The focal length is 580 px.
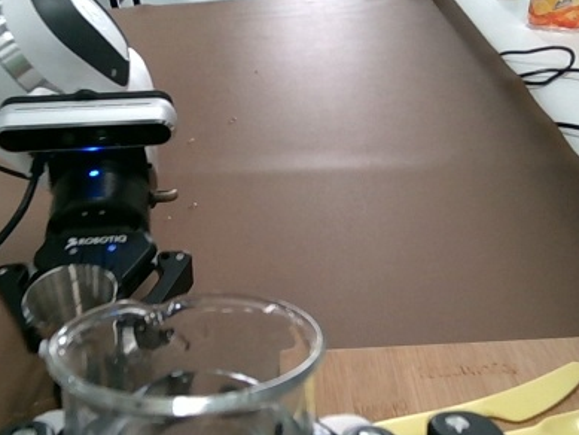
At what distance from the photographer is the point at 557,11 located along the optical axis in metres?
1.011

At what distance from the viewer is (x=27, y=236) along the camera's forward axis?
0.607m

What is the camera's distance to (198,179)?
681 millimetres

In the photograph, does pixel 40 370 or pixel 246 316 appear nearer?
pixel 246 316

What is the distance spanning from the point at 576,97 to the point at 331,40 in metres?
0.422

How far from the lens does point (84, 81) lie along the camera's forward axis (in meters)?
0.343

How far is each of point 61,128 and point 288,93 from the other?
601 millimetres

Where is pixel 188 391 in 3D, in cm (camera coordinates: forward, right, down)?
(15.3, -2.7, 4.5)

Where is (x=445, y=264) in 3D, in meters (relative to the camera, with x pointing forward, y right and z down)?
(0.543, 0.142, 0.042)

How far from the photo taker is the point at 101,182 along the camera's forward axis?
32.4 cm

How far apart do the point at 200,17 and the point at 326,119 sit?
1.881 feet

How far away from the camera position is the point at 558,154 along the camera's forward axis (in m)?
0.686

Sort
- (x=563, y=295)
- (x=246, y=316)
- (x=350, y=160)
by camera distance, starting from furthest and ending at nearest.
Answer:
(x=350, y=160) → (x=563, y=295) → (x=246, y=316)

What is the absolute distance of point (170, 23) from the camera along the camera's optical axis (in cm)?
118.3

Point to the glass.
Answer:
(182, 426)

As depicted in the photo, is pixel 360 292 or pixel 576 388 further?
pixel 360 292

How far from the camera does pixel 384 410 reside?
15.82 inches

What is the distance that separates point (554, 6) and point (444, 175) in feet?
1.812
